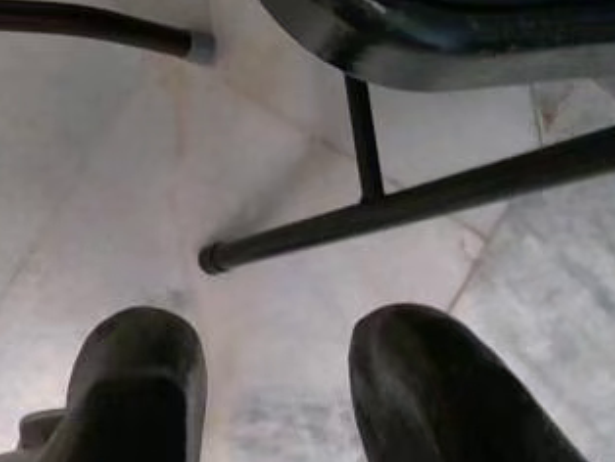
<question>Tell me the distance between the camera and pixel (x=322, y=163).</question>
<answer>Depth: 66.2 cm.</answer>
<question>Along the viewing direction, how far away is pixel (x=239, y=46)?</question>
<answer>The depth is 65.9 cm.</answer>
<question>Say the depth of pixel (x=533, y=363).</question>
<answer>Approximately 69.1 cm.</answer>
